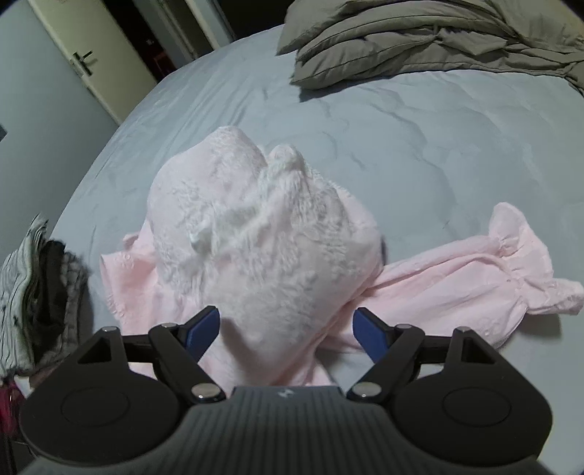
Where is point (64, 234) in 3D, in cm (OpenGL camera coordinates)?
(-67.6, 3.0, -61.0)

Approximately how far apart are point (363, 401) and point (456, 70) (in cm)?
63.4

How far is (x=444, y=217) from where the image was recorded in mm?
267

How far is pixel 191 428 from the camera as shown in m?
0.043

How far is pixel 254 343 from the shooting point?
0.564 feet

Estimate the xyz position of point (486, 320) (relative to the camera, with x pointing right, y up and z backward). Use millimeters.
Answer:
(149, -57, -163)

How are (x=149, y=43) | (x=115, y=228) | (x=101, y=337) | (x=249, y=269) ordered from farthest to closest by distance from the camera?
(x=149, y=43), (x=115, y=228), (x=249, y=269), (x=101, y=337)

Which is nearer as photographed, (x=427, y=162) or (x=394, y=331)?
(x=394, y=331)

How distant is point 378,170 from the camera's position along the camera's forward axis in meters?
0.334

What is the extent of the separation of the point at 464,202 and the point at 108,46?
2685 millimetres

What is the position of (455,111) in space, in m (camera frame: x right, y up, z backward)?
(0.268, 0.216, -0.348)

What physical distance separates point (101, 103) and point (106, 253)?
189.9 centimetres

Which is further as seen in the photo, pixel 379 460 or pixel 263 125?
pixel 263 125

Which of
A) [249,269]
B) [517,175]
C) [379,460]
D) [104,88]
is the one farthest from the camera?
[104,88]

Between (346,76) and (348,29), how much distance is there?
0.111 meters

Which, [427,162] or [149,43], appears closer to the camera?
[427,162]

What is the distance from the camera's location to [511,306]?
0.159m

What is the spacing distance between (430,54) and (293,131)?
350 millimetres

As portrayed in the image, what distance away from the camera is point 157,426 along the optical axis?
4.2cm

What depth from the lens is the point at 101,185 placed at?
65.6 cm

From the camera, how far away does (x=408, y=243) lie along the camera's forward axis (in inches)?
10.53

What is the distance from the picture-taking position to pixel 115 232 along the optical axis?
1.548 ft

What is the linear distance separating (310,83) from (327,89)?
4.2 centimetres
